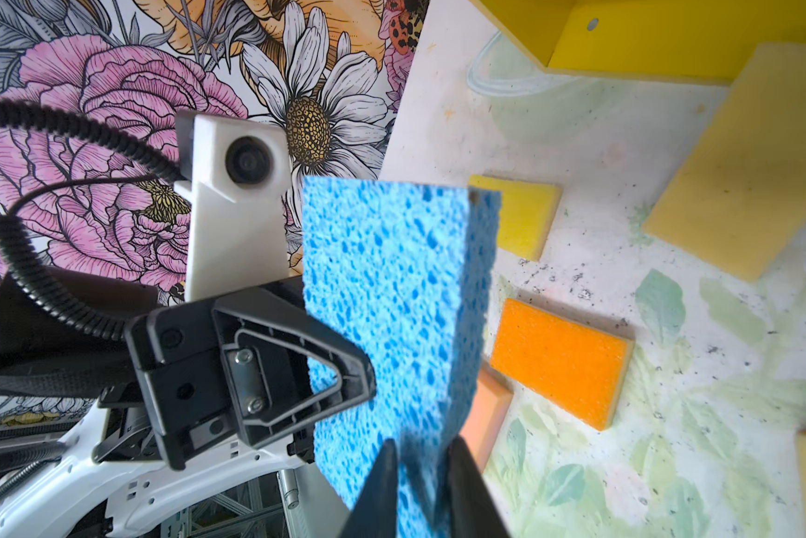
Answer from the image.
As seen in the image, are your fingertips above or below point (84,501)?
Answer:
above
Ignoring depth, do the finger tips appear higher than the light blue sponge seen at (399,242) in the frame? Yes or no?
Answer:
no
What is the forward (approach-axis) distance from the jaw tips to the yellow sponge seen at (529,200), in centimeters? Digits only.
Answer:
24.7
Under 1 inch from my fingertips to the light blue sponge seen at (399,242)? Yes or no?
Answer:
no
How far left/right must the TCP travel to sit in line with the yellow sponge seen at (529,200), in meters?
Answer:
0.110 to the right
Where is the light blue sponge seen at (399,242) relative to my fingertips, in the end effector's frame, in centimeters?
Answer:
0.5 to the left, 5.6 up, 1.9 forward
